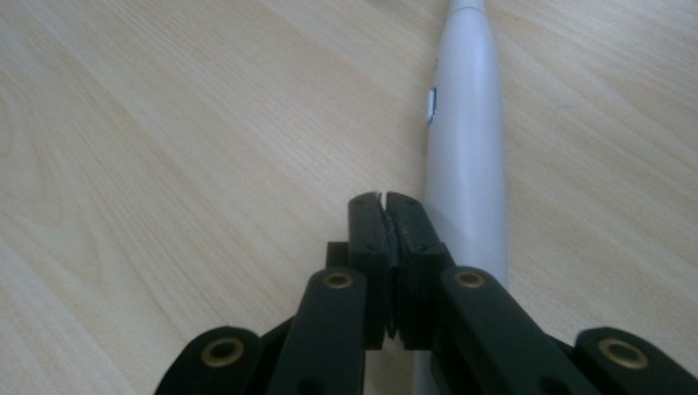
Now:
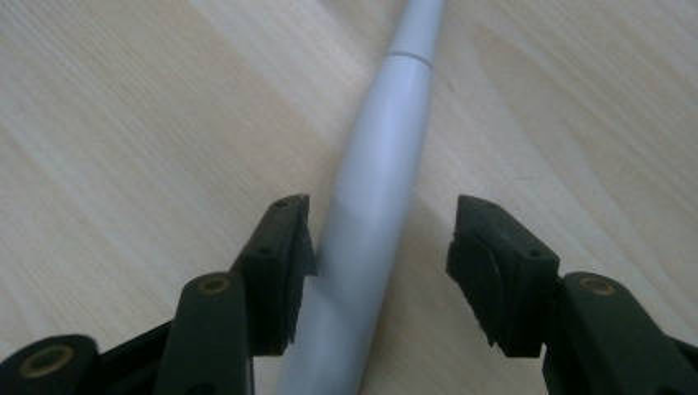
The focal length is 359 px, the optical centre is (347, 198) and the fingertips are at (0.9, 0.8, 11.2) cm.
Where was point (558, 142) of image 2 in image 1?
[588, 81]
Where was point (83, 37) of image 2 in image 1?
[190, 36]
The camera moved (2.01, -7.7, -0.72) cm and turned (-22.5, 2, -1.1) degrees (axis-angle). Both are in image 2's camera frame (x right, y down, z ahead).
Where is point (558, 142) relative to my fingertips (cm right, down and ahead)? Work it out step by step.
In image 1: (588, 81)
Lens distortion: small
Corrected for the turn = (588, 81) rotated by (22.5, -2, 1.1) degrees = (630, -96)
Shift in y = -96 - 142 = -238 px
Pixels from centre = -96 - 198 = -294 px
Depth = (focal length × move down - pixels from centre × move ahead) / shift = (359 × (-7.7) - (-294) × (-0.72)) / (-238) = (-2764.3 - 211.68) / (-238) = -2975.98 / (-238) = 12.5 cm
Right of the camera = (x - centre x) × depth / focal length = (558 - 347) × 12.5 / 359 = 7.3 cm
Down from the camera = (y - centre y) × depth / focal length = (142 - 198) × 12.5 / 359 = -1.9 cm
From the fingertips = (right, down, depth) - fingertips = (7.3, -1.9, 12.5) - (0.9, 0.8, 11.2) = (6.4, -2.7, 1.3) cm
Between the fingers? no
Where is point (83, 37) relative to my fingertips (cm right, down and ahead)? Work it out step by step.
In image 1: (190, 36)
Lens distortion: small
Corrected for the turn = (190, 36) rotated by (22.5, -2, 1.1) degrees = (124, -196)
Shift in y = -196 - 37 = -233 px
Pixels from centre = -196 - 198 = -394 px
Depth = (focal length × move down - pixels from centre × move ahead) / shift = (359 × (-7.7) - (-394) × (-0.72)) / (-233) = (-2764.3 - 283.68) / (-233) = -3047.98 / (-233) = 13.1 cm
Right of the camera ≈ -9.8 cm
Down from the camera ≈ -5.9 cm
From the fingertips = (right, down, depth) - fingertips = (-9.8, -5.9, 13.1) - (0.9, 0.8, 11.2) = (-10.7, -6.7, 1.9) cm
Between the fingers? no
